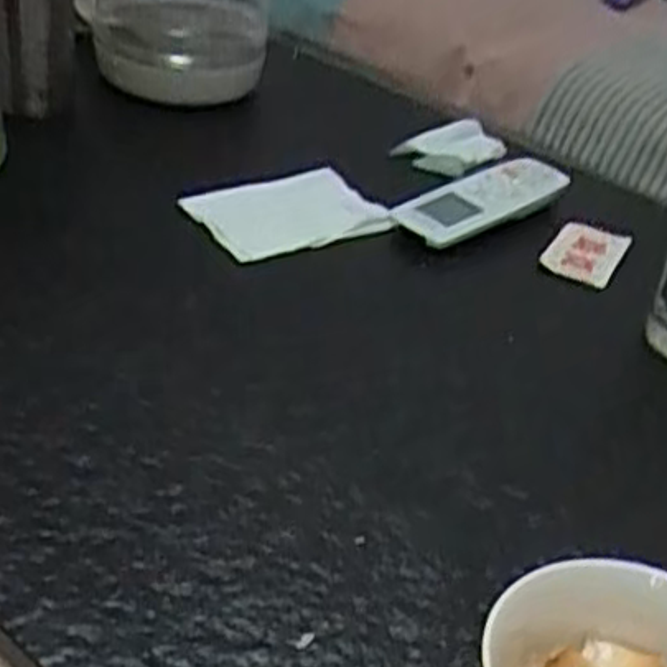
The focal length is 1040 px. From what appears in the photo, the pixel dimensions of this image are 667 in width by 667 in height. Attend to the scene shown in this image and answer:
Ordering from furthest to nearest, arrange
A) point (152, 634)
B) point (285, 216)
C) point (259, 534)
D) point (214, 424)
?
point (285, 216) > point (214, 424) > point (259, 534) > point (152, 634)

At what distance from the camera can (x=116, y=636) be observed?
414 mm

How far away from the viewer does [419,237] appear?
757 mm

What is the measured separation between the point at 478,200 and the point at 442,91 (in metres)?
0.721

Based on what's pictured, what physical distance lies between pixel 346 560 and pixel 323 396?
13.2 centimetres

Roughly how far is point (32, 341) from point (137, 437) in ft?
0.314

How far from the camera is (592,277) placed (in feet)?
2.479

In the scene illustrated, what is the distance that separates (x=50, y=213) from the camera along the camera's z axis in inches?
28.74

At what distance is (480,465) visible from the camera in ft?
1.764

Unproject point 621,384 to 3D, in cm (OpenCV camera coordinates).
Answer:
(17.8, 3.1, 64.0)

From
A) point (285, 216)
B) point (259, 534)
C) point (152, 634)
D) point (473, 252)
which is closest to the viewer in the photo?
point (152, 634)

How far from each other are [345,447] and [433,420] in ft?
0.187

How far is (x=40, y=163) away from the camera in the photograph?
866mm

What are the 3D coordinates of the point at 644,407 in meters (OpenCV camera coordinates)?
(0.187, 0.044, 0.623)

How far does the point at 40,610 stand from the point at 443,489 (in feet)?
0.659

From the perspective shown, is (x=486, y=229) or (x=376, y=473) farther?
(x=486, y=229)

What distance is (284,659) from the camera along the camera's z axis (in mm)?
417

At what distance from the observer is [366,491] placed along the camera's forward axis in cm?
50.3

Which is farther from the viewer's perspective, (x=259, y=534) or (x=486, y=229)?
(x=486, y=229)

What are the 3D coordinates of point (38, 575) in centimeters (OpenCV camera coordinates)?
(-12.4, 10.2, 43.8)

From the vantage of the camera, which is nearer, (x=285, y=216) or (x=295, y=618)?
(x=295, y=618)

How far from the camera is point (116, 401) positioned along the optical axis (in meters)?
0.548

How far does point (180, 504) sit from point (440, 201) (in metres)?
0.392
